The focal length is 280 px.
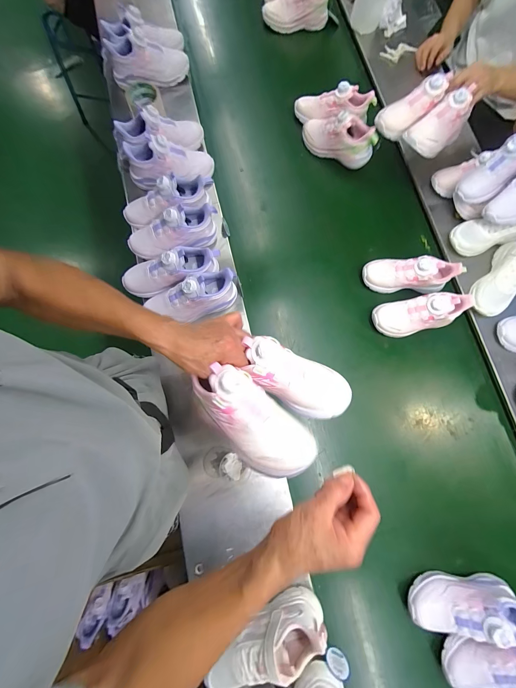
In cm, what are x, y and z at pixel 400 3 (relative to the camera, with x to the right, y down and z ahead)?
(50.0, -119.8, 95.1)

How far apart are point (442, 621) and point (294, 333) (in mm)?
678

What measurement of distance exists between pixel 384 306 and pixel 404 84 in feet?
2.715

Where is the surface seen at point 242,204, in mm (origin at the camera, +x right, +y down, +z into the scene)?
(-47, -412, 822)

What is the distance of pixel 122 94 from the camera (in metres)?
0.821

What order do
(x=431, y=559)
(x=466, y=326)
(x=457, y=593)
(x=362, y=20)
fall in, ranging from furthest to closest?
(x=362, y=20) → (x=466, y=326) → (x=431, y=559) → (x=457, y=593)

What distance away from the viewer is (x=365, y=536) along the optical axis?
0.979ft

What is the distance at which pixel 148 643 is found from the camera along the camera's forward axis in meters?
0.297

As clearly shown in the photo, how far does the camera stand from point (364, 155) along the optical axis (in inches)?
30.41

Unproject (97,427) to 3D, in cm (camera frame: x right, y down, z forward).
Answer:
(-16.5, 8.5, 29.6)

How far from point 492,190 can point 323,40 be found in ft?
2.738

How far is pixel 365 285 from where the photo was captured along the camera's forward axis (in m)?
0.768

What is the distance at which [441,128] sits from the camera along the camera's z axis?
2.228 ft

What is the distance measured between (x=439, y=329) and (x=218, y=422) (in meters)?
0.661

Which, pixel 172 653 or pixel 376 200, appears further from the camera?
pixel 376 200

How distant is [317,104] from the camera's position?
2.694 feet

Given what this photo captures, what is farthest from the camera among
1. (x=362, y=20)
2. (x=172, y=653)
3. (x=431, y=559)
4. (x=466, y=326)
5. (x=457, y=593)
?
(x=362, y=20)

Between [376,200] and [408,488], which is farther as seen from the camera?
[376,200]

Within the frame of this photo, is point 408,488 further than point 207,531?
Yes

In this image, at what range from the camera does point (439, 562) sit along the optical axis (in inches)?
25.83

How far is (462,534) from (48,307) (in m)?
0.960

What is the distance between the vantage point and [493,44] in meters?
0.901

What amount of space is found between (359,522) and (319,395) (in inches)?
6.34
